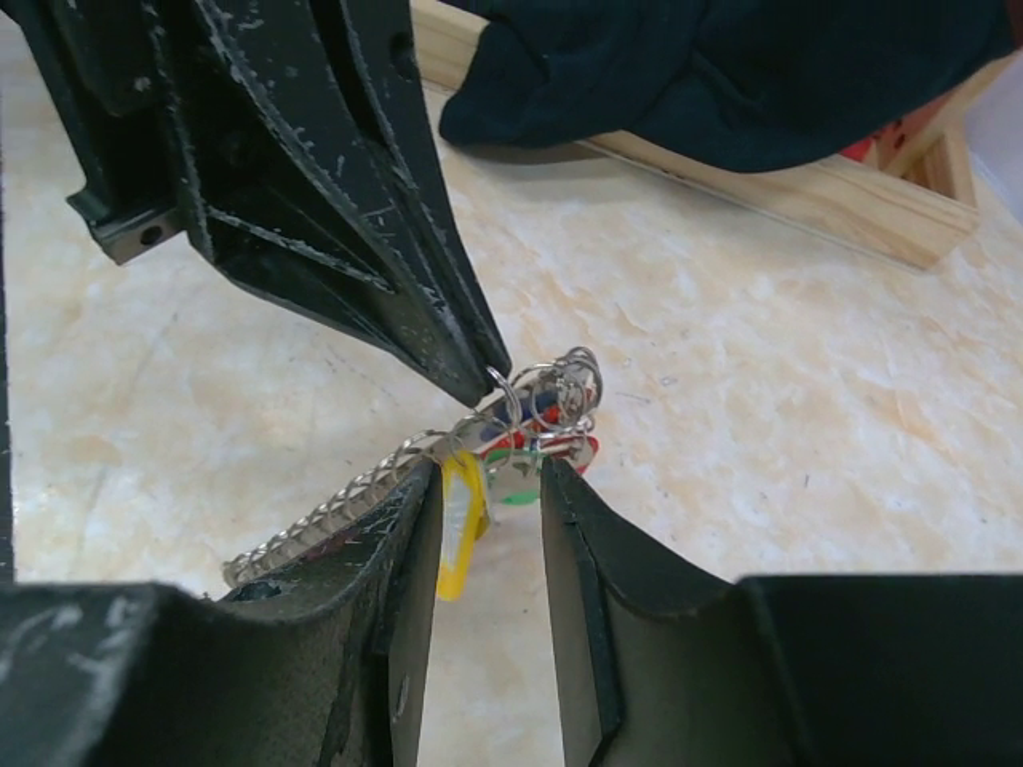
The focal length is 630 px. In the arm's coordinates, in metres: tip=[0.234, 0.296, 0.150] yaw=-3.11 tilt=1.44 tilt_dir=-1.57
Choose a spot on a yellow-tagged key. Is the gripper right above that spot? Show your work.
Yellow-tagged key: at (464, 472)
Where the gripper would land: (424, 608)
Offset right in the picture ≈ -0.004 m
Offset up in the picture ≈ 0.009 m
Picture right, in the arm's axes = (cos(yaw), sin(yaw)) = (cos(-3.11), sin(-3.11)) = (-1.000, -0.032)
Picture up, in the arm's axes = (-sin(yaw), cos(yaw)) = (0.032, -1.000)
Move = offset right · picture right + offset up · picture up = -0.004 · (-1.000, -0.032) + 0.009 · (0.032, -1.000) = (0.004, -0.009) m
Target = tip + move = (0.234, 0.296) + (0.004, -0.009) = (0.238, 0.287) m
Distance to move = √(0.004² + (-0.009)²) = 0.010 m
Lined up (within 0.02 m)? 0.010 < 0.02, so yes
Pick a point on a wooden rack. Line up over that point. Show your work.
Wooden rack: at (903, 206)
Where the gripper would land: (424, 608)
Offset right in the picture ≈ 0.288 m
Offset up in the picture ≈ 0.254 m
Picture right, in the arm's axes = (cos(yaw), sin(yaw)) = (cos(-3.11), sin(-3.11)) = (-1.000, -0.032)
Picture up, in the arm's axes = (-sin(yaw), cos(yaw)) = (0.032, -1.000)
Move = offset right · picture right + offset up · picture up = 0.288 · (-1.000, -0.032) + 0.254 · (0.032, -1.000) = (-0.280, -0.263) m
Target = tip + move = (0.234, 0.296) + (-0.280, -0.263) = (-0.046, 0.033) m
Distance to move = √((-0.280)² + (-0.263)²) = 0.384 m
Lined up already (within 0.02 m)? 0.384 ≥ 0.02, so no
